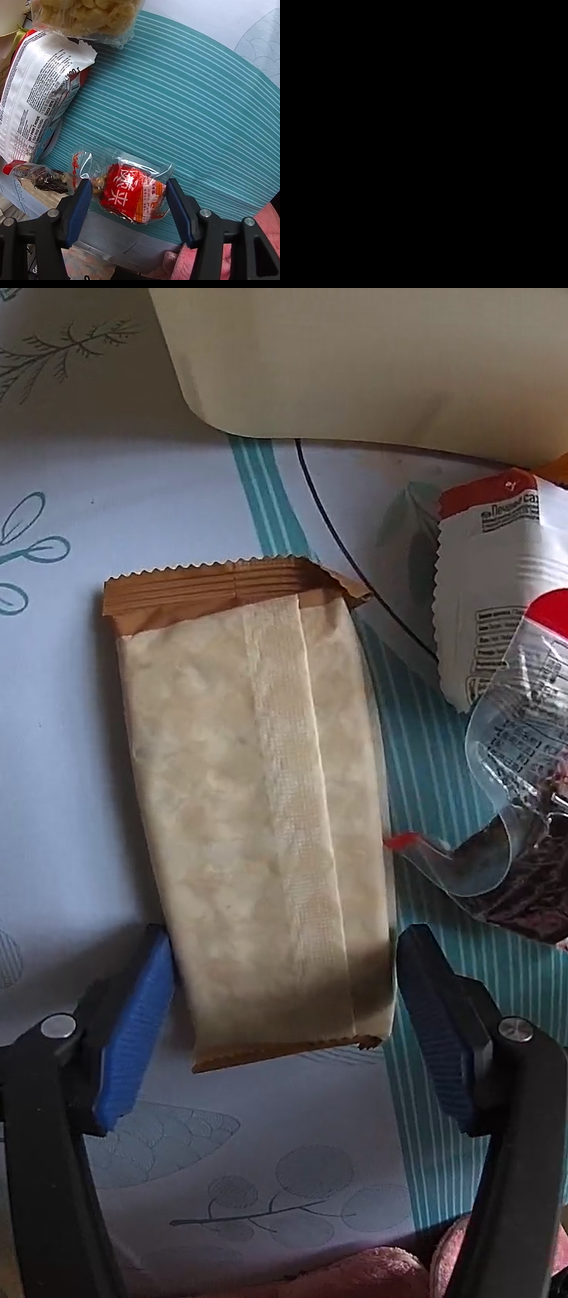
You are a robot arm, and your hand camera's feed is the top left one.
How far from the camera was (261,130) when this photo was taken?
10.1cm

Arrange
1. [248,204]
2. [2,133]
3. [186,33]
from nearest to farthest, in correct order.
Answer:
[186,33], [2,133], [248,204]

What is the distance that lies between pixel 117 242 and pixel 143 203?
6.63 inches

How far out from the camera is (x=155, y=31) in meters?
0.088

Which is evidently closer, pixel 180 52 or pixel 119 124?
pixel 180 52

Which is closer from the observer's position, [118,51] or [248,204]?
[118,51]

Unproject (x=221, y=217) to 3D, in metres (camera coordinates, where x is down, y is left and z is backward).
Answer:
(0.088, -0.095, -0.150)

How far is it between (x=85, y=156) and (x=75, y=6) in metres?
0.110

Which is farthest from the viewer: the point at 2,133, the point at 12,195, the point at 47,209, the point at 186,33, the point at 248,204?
the point at 12,195

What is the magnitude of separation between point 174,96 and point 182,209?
7.3cm

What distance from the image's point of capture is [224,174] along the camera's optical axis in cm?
12.6

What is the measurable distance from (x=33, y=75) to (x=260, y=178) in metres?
0.205

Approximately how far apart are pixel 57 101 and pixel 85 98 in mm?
29

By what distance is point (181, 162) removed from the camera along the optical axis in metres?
0.128

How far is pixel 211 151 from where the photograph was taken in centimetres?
11.9

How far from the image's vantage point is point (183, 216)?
7.9 centimetres

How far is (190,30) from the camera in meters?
0.083

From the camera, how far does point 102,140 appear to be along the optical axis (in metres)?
0.134

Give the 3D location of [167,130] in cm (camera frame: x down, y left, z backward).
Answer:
(-0.7, -2.1, -11.9)

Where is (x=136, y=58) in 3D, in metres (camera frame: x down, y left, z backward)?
(-0.056, 0.002, -0.099)

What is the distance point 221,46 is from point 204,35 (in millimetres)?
13

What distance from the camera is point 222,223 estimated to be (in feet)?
0.219
